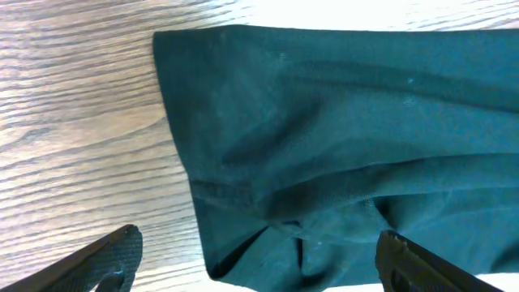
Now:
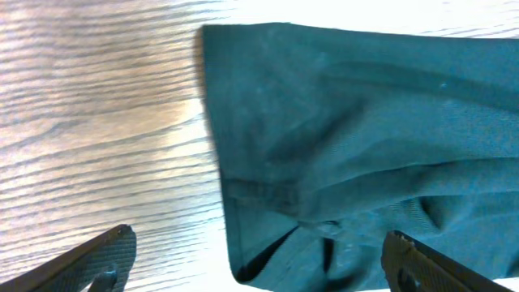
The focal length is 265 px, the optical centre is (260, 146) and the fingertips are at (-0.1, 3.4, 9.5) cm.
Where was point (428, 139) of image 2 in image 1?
[392, 137]
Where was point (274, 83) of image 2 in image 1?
[229, 87]
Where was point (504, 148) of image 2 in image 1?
[477, 143]
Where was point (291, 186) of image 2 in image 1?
[247, 188]
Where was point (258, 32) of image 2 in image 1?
[210, 35]
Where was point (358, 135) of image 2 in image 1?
[314, 137]
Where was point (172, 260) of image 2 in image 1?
[149, 257]
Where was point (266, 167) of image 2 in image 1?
[222, 170]
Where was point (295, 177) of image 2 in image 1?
[250, 179]
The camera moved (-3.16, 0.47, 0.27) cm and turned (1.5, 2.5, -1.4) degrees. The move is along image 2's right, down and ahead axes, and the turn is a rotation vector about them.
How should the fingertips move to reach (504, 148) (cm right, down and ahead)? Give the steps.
Match in image 1: (477, 143)
Lens distortion: small
Without the rotation = (477, 143) rotated by (-1.5, -2.5, 1.4) degrees = (458, 155)
Parallax in x = 458 − 504 = -46 px
Pixels from centre = 458 − 260 = 198 px
Depth = (focal length × move right − pixels from centre × move ahead) ÷ parallax = (265 × (-3.16) − 198 × 0.27) ÷ (-46) = (-837.4 − 53.46) ÷ (-46) = -890.86 ÷ (-46) = 19.4 cm
Right of the camera ≈ 18.2 cm
Down from the camera ≈ 0.1 cm
From the fingertips = (right, down, depth) − fingertips = (18.2, 0.1, 19.4) − (-0.1, 3.4, 9.5) = (18.3, -3.3, 9.9) cm
Is that point where the fingertips would close? no
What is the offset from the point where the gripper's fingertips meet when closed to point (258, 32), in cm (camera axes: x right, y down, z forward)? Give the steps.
Match in image 1: (210, 35)
Lens distortion: small
Without the rotation = (210, 35) rotated by (-1.5, -2.5, 1.4) degrees = (201, 41)
Parallax in x = 201 − 258 = -57 px
Pixels from centre = 201 − 260 = -59 px
Depth = (focal length × move right − pixels from centre × move ahead) ÷ parallax = (265 × (-3.16) − (-59) × 0.27) ÷ (-57) = (-837.4 − (-15.93)) ÷ (-57) = -821.47 ÷ (-57) = 14.4 cm
Right of the camera = (x − centre x) × depth ÷ focal length = (258 − 260) × 14.4 ÷ 265 = -0.1 cm
Down from the camera = (y − centre y) × depth ÷ focal length = (32 − 146) × 14.4 ÷ 265 = -6.2 cm
From the fingertips = (right, down, depth) − fingertips = (-0.1, -6.2, 14.4) − (-0.1, 3.4, 9.5) = (0.0, -9.6, 4.9) cm
Is that point where the fingertips would close? no
